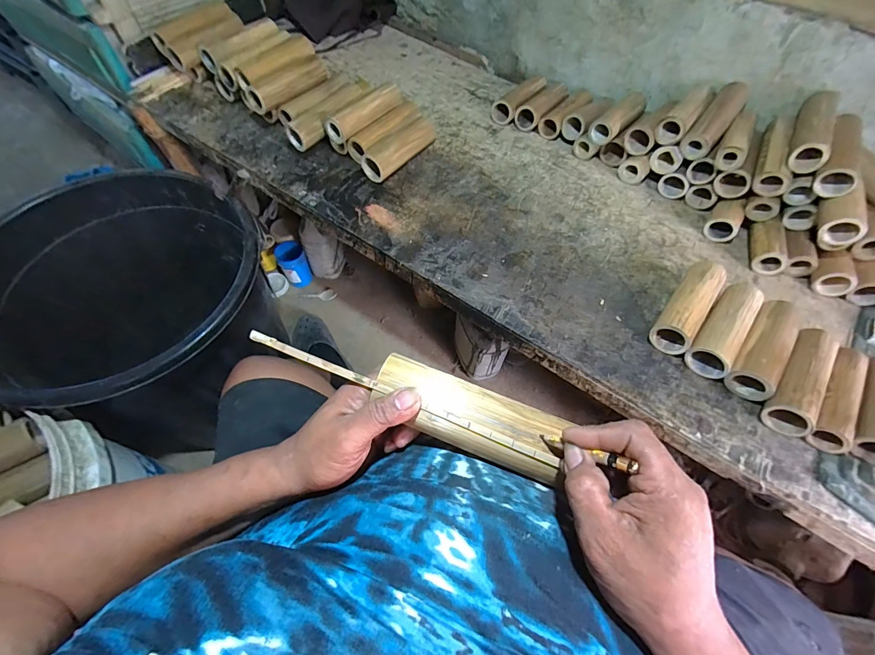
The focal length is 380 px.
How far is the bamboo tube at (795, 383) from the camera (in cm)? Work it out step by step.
Endpoints: (829, 333), (780, 433)
Physical size: about 16.2 cm
Apparent size = sqrt((829 - 780)^2 + (433 - 333)^2) = 111 px
Depth = focal length * physical size / apparent size = 380 * 16.2 / 111 = 55.5 cm
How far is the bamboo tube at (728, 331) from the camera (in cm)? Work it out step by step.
Endpoints: (752, 285), (699, 376)
Physical size: about 16.5 cm
Apparent size = sqrt((752 - 699)^2 + (376 - 285)^2) = 105 px
Depth = focal length * physical size / apparent size = 380 * 16.5 / 105 = 59.7 cm
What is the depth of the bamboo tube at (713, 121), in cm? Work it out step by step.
Endpoints: (743, 82), (685, 158)
Physical size: about 18.5 cm
Apparent size = sqrt((743 - 685)^2 + (158 - 82)^2) = 96 px
Depth = focal length * physical size / apparent size = 380 * 18.5 / 96 = 73.2 cm
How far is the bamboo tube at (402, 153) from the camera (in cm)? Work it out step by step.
Endpoints: (364, 173), (430, 121)
Physical size: about 17.2 cm
Apparent size = sqrt((430 - 364)^2 + (173 - 121)^2) = 84 px
Depth = focal length * physical size / apparent size = 380 * 17.2 / 84 = 77.8 cm
